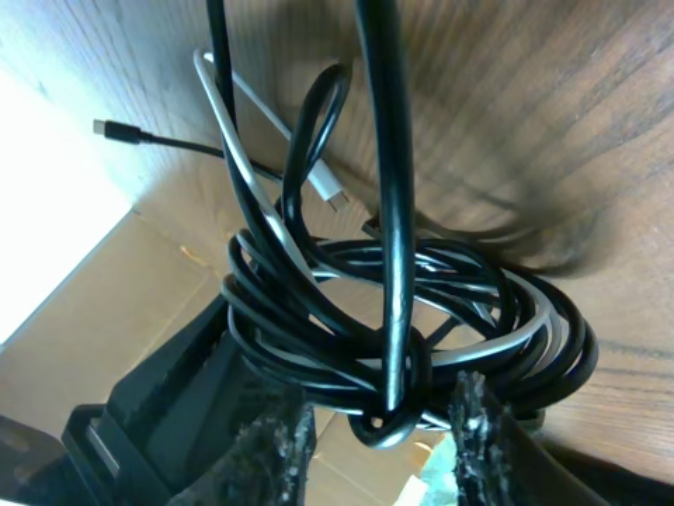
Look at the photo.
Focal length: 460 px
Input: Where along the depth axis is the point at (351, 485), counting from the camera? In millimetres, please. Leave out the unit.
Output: 944
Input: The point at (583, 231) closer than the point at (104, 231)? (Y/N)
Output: Y.
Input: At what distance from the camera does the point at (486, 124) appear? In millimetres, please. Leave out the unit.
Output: 120
